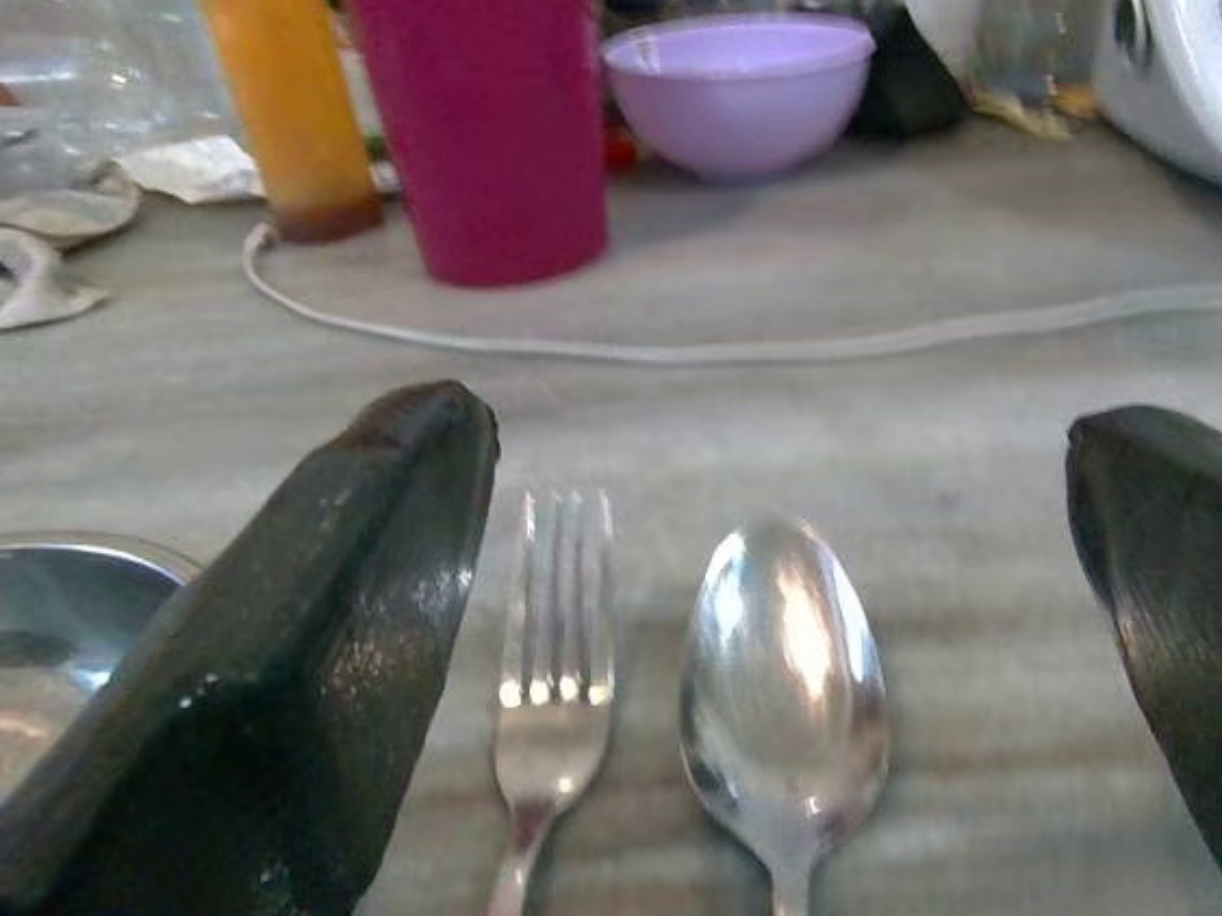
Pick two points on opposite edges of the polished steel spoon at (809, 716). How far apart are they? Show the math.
True span ≈ 4.0 cm
Endpoints: (680, 716), (888, 716)
Span in the image = 888 − 680 = 208 px
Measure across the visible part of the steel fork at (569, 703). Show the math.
True span ≈ 2.4 cm
Endpoints: (499, 697), (613, 707)
Span in the image = √((613 − 499)² + (707 − 697)²) = 114 px
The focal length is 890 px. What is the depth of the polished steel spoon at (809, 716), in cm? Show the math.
Depth = focal length × true span / span in the image = 890 × 4.0 / 208 = 17.1 cm
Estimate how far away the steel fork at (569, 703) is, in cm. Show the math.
Depth = focal length × true span / span in the image = 890 × 2.4 / 114 = 18.7 cm
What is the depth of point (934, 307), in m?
0.33
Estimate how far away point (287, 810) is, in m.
0.06
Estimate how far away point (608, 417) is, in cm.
27.9
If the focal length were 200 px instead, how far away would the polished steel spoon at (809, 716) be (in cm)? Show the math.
Depth = focal length × true span / span in the image = 200 × 4.0 / 208 = 3.8 cm
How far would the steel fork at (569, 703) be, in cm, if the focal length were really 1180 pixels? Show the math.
Depth = focal length × true span / span in the image = 1180 × 2.4 / 114 = 24.8 cm
